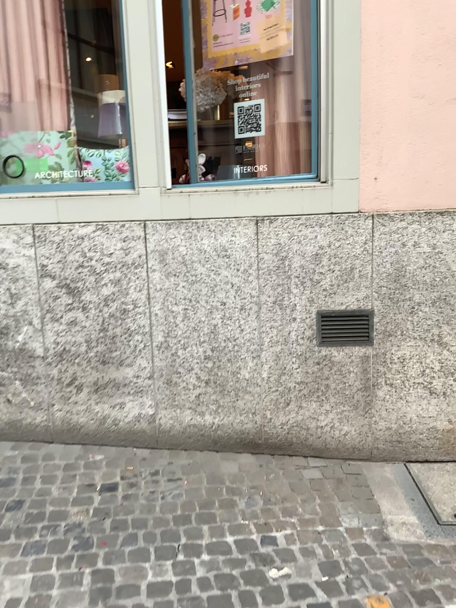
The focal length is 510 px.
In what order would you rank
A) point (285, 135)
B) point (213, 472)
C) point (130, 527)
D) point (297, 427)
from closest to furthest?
point (130, 527) < point (213, 472) < point (297, 427) < point (285, 135)

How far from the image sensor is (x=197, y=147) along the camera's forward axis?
3314mm

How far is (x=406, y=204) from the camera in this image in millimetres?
2734

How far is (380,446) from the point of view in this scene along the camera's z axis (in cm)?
293

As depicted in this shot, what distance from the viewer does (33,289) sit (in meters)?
2.90

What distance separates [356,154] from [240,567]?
6.79 feet

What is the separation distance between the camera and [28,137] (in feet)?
10.1

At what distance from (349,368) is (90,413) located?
5.03 ft

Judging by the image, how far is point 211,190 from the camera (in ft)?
9.16

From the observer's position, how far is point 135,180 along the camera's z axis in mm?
2904

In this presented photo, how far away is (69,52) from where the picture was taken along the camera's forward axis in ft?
10.3

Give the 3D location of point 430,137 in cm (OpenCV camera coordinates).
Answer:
(107, -84, 267)

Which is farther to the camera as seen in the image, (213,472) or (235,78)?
(235,78)

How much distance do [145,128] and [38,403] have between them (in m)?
1.71

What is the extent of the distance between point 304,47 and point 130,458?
2.65m

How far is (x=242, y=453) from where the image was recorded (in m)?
2.98

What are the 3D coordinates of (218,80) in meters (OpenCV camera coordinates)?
(-0.06, -1.44, 3.37)

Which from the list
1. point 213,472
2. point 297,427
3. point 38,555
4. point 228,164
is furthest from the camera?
point 228,164

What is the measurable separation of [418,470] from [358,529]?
2.34 feet

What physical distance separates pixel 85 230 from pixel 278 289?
44.3 inches

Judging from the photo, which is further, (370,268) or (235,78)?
(235,78)

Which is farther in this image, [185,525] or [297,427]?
[297,427]

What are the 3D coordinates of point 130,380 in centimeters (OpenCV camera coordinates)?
(-56, 48, 295)
